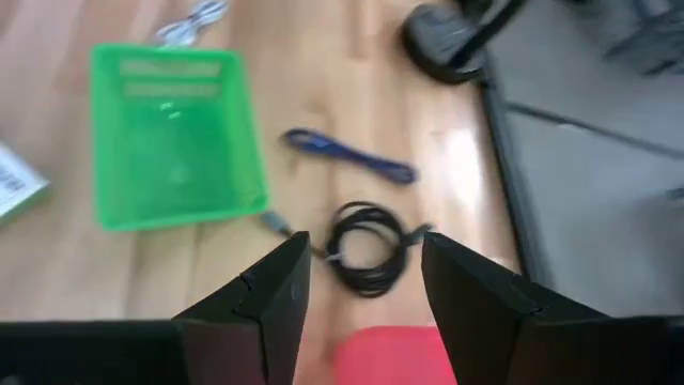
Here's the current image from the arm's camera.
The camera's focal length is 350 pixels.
The Euclidean distance from the gripper fingertips to the green bin @ <174, 135> is 272 millimeters.
